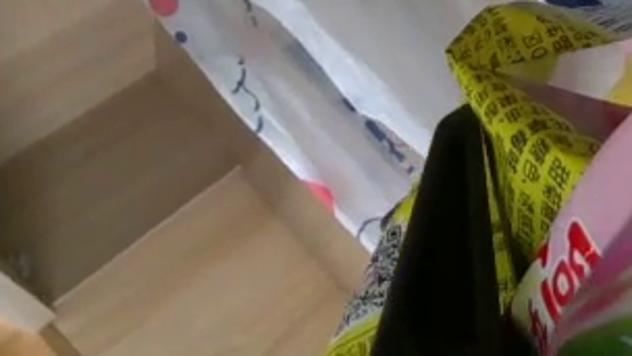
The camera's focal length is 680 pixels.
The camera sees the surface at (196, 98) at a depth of 762 millimetres.
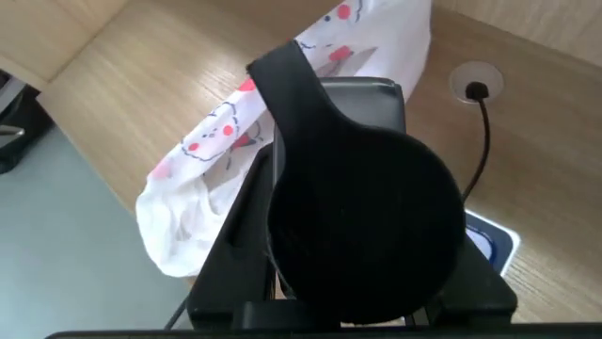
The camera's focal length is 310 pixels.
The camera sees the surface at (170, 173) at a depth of 348 millimetres.
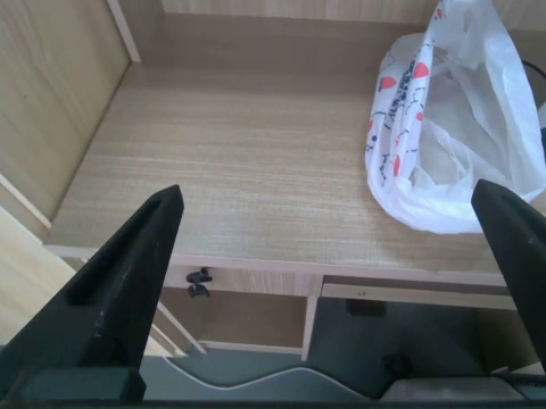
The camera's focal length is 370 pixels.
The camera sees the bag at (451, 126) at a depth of 485 millimetres.
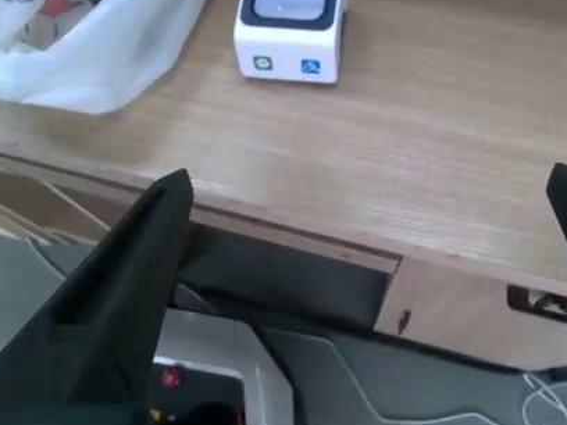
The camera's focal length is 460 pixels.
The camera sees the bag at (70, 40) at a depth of 386 millimetres.
